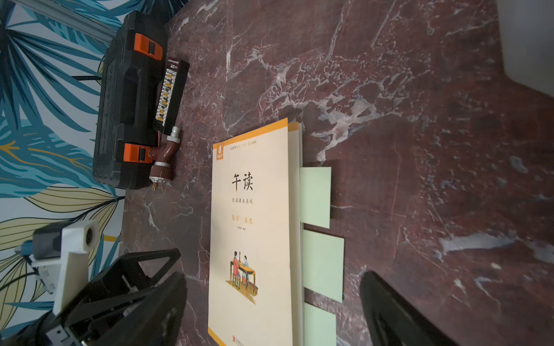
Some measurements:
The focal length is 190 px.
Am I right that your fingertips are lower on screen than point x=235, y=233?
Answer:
Yes
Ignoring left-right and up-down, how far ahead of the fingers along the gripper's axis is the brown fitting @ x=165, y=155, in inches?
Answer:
About 11.3 in
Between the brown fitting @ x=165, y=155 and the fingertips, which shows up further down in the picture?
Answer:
The fingertips
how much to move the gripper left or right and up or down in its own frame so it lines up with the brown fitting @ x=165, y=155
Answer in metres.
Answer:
0.212 m to the left, 0.059 m down
